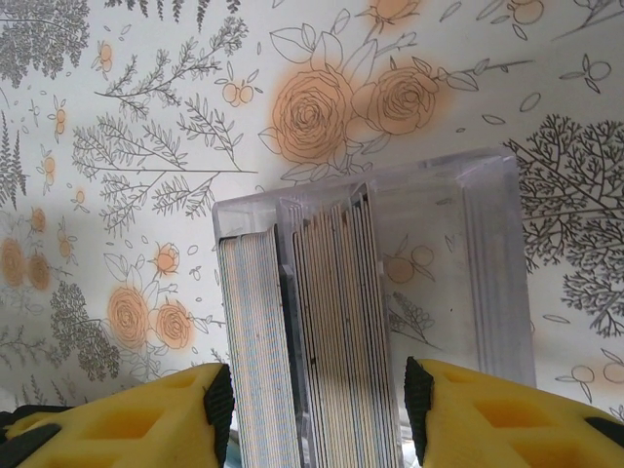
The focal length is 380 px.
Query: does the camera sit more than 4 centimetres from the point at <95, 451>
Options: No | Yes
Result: Yes
